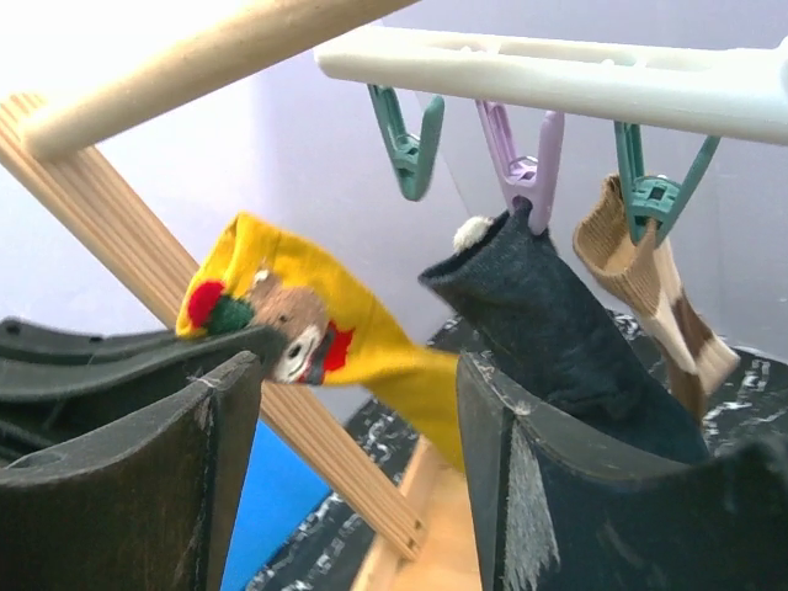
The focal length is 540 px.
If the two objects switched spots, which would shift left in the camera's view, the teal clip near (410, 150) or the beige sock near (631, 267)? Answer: the beige sock
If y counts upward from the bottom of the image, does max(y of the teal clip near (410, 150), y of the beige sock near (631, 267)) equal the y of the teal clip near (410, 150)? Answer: yes
